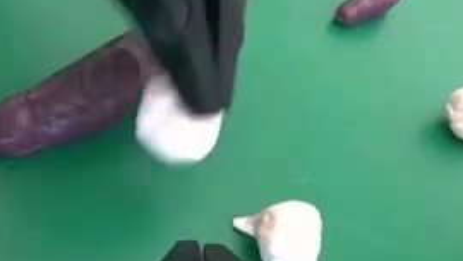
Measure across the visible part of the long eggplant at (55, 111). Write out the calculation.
Real size ≈ 3.2 cm
Edge pixels: (40, 83), (73, 143)
Size in pixels = √((73 - 40)² + (143 - 83)²) = 68 px
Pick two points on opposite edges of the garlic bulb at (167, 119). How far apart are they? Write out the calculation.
Real size ≈ 3.4 cm
Edge pixels: (141, 103), (212, 148)
Size in pixels = √((212 - 141)² + (148 - 103)²) = 84 px
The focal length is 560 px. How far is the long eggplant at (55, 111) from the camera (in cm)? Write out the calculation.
Depth = focal length × real size / size in pixels = 560 × 3.2 / 68 = 26.4 cm
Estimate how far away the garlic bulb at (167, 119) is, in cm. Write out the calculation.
Depth = focal length × real size / size in pixels = 560 × 3.4 / 84 = 22.7 cm
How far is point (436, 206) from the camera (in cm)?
29.7
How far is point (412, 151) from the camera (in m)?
0.31
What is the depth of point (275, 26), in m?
0.35
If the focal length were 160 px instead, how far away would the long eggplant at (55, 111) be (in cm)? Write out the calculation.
Depth = focal length × real size / size in pixels = 160 × 3.2 / 68 = 7.5 cm
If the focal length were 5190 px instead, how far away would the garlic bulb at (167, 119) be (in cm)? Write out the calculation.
Depth = focal length × real size / size in pixels = 5190 × 3.4 / 84 = 210.1 cm
